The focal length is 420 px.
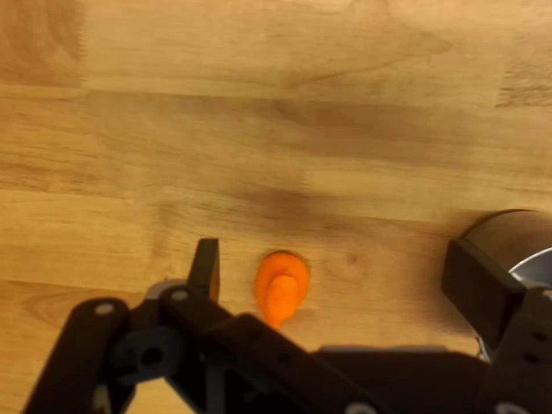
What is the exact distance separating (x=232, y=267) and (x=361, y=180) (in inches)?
4.48

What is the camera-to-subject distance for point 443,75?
0.878 feet

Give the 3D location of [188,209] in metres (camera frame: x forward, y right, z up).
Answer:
(0.305, -0.064, -0.002)

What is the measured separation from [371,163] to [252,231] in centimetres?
9.5

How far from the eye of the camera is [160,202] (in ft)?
1.000

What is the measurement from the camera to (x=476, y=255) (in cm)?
14.4

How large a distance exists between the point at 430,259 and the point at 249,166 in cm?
14.3

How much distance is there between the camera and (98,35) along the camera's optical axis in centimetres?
27.2

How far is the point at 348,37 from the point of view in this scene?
0.865 ft

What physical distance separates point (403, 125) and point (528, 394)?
224mm

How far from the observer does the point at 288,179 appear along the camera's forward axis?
0.293 meters

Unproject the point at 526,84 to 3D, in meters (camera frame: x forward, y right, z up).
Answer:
(0.267, 0.152, 0.074)

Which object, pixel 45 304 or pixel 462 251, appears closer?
pixel 462 251

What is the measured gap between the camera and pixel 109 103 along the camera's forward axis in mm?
285

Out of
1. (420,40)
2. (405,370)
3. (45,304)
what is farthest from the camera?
(45,304)

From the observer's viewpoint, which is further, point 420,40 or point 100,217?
point 100,217

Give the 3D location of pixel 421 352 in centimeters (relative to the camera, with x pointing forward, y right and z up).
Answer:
(9.8, 3.3, -3.3)

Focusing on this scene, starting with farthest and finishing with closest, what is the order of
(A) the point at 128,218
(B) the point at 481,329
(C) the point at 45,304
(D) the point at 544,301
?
(C) the point at 45,304
(A) the point at 128,218
(B) the point at 481,329
(D) the point at 544,301

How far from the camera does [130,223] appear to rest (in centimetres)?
31.1

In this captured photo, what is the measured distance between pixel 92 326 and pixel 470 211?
0.861ft

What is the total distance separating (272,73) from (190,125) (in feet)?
0.214

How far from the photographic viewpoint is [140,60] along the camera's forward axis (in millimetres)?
275

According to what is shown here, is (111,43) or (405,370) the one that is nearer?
(405,370)
